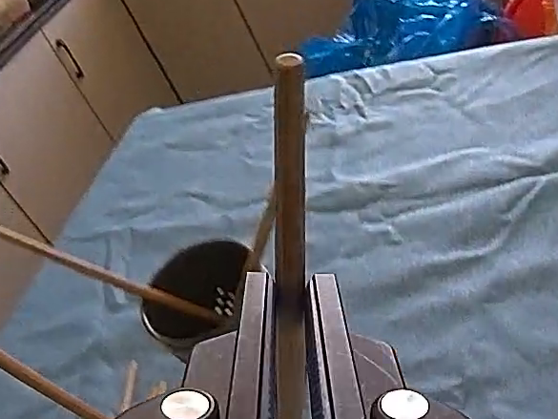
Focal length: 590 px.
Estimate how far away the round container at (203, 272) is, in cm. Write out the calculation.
Actual size ≈ 8.2 cm
Opposite edges: (156, 340), (247, 248)
Size in pixels = √((247 − 156)² + (340 − 248)²) = 129 px
Depth = focal length × actual size / size in pixels = 590 × 8.2 / 129 = 37.5 cm
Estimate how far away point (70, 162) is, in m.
1.460
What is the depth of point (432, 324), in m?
0.376
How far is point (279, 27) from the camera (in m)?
1.693
